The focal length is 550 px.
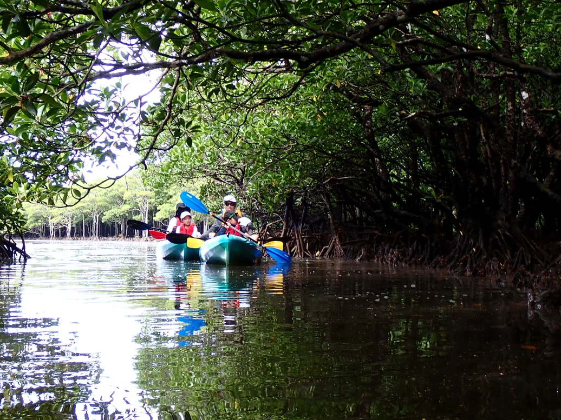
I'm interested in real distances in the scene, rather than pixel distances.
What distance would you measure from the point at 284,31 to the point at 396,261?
28.5ft

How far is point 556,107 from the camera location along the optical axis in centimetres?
627

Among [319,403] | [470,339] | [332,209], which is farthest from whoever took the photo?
[332,209]

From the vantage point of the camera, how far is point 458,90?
7040 millimetres

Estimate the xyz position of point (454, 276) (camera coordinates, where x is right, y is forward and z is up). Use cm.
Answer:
(266, 855, -102)

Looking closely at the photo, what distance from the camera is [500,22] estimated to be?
691 cm

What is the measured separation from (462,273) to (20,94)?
7.51 m

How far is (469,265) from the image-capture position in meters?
8.81

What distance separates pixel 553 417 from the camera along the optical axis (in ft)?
6.89

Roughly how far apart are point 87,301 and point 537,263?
18.9ft

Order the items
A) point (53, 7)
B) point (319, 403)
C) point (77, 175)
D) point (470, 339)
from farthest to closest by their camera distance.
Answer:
1. point (77, 175)
2. point (470, 339)
3. point (53, 7)
4. point (319, 403)

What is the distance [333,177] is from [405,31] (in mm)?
7315

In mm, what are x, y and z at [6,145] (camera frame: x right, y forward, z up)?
(-5028, 10038, 1180)

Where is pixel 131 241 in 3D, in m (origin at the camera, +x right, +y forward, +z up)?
(-12.45, 45.86, -2.67)

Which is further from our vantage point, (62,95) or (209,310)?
(209,310)

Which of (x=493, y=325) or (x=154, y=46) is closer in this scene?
(x=154, y=46)

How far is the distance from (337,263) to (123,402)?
10483 millimetres

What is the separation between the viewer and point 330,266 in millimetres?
11205

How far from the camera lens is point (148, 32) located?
254 cm

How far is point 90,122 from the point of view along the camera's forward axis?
4.27 m

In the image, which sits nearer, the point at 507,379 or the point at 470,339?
the point at 507,379

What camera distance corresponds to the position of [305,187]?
15.3 m

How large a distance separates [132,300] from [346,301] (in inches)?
81.3
